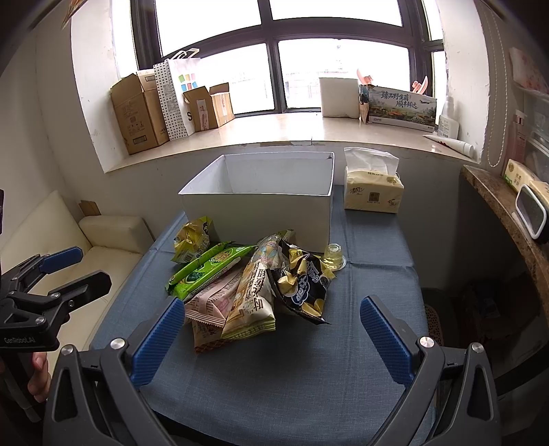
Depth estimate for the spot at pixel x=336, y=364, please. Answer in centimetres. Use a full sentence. The z-distance from the camera to the spot at pixel x=336, y=364 is 23.1 cm.
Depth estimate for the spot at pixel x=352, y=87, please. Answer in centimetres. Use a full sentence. The z-distance from the camera to the spot at pixel x=352, y=87 is 63.8 cm.
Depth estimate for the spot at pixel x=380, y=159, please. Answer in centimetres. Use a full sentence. The z-distance from the camera to the spot at pixel x=380, y=159 is 40.2 cm.
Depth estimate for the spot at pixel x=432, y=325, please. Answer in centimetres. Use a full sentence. The z-distance from the camera to the spot at pixel x=432, y=325 is 71.7 cm.
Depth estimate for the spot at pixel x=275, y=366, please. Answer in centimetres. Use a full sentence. The z-distance from the camera to the spot at pixel x=275, y=366 is 24.2 cm.
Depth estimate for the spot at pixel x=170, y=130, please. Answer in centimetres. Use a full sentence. The z-distance from the camera to the spot at pixel x=170, y=130 is 81.3 cm.
